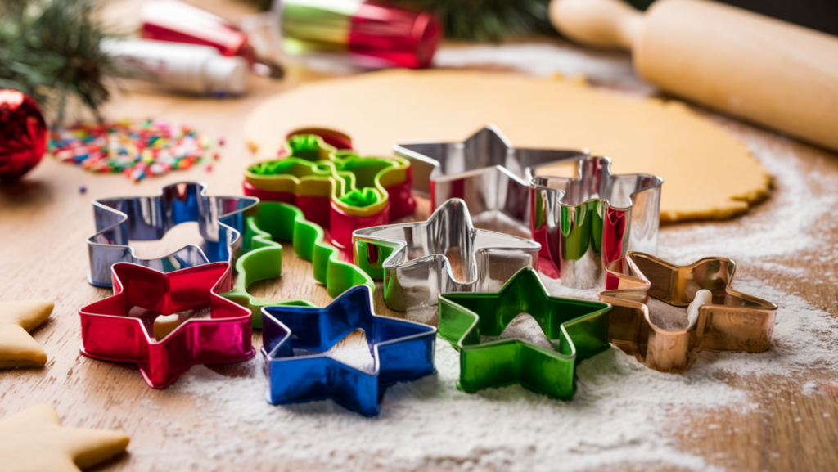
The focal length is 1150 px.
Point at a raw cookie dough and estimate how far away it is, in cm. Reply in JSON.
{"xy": [529, 124], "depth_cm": 63.0}
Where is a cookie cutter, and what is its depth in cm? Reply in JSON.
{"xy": [480, 174], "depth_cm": 49.9}
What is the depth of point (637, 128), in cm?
62.5
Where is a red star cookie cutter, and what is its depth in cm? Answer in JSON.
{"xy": [168, 299], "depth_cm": 41.9}
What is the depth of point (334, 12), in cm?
74.8
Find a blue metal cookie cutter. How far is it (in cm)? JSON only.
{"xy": [332, 374], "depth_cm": 37.5}
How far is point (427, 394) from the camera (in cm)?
38.3
